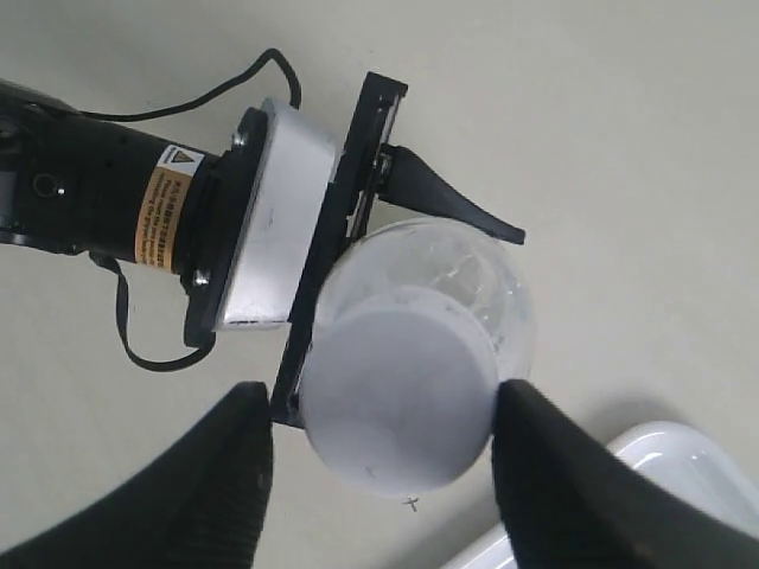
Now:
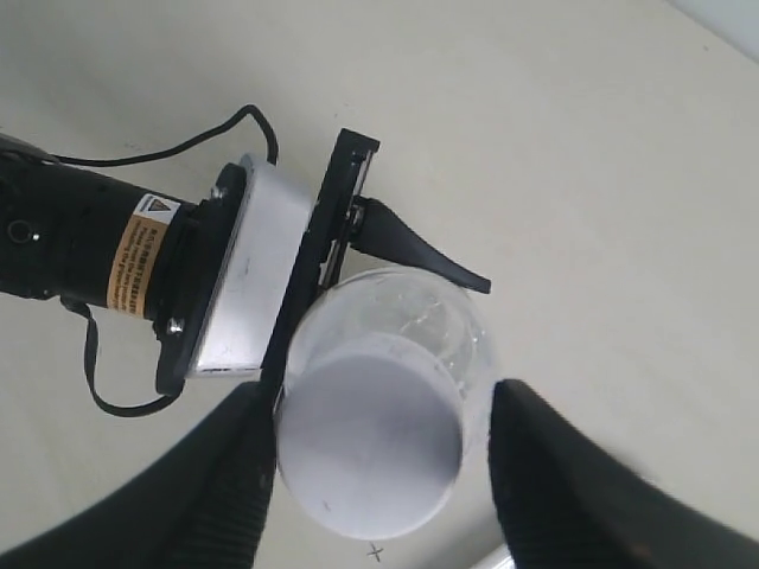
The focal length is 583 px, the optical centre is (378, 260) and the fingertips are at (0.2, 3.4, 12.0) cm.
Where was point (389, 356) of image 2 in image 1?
[419, 310]
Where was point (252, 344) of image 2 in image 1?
[278, 296]
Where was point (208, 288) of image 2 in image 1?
[232, 240]
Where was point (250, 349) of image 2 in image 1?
[277, 301]
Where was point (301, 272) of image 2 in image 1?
[327, 224]
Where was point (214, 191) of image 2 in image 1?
[235, 137]
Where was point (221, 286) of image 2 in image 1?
[245, 238]
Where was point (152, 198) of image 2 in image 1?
[175, 150]
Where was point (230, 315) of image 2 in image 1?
[256, 268]
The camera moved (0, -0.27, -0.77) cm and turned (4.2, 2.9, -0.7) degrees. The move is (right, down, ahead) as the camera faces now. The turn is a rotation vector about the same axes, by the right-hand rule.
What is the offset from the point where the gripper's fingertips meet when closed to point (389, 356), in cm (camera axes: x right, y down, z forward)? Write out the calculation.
Same point in image 1: (419, 310)
Lens distortion: small
Corrected for the turn = (419, 310) rotated by (-4.2, -2.9, 0.7) degrees = (389, 354)
Disparity in y = 354 - 356 = -2 px, too small to triangulate
Estimated depth ≈ 12.5 cm
Right of the camera = (x - centre x) × depth / focal length = (389 - 378) × 12.5 / 583 = 0.2 cm
Down from the camera = (y - centre y) × depth / focal length = (356 - 260) × 12.5 / 583 = 2.1 cm
Offset = (right, down, depth) - fingertips = (0.2, 2.1, 12.5) - (0.2, 3.4, 12.0) = (0.0, -1.3, 0.5) cm
Would the fingertips close on that exact spot? maybe
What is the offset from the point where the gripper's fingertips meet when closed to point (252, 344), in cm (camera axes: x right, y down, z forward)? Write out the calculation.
Same point in image 1: (278, 296)
Lens distortion: small
Corrected for the turn = (278, 296) rotated by (-4.2, -2.9, 0.7) degrees = (246, 338)
Disparity in x = 246 - 252 = -6 px, too small to triangulate
Estimated depth ≈ 19.1 cm
Right of the camera = (x - centre x) × depth / focal length = (252 - 378) × 19.1 / 583 = -4.1 cm
Down from the camera = (y - centre y) × depth / focal length = (344 - 260) × 19.1 / 583 = 2.8 cm
Offset = (right, down, depth) - fingertips = (-4.1, 2.8, 19.1) - (0.2, 3.4, 12.0) = (-4.3, -0.6, 7.1) cm
Would the fingertips close on that exact spot? no
